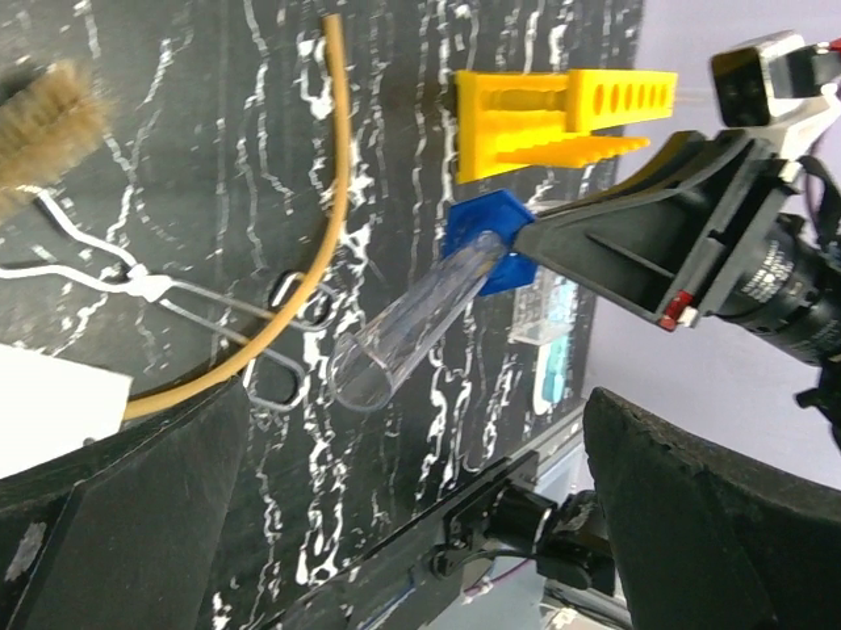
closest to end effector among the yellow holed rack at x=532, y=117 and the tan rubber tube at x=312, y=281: The tan rubber tube
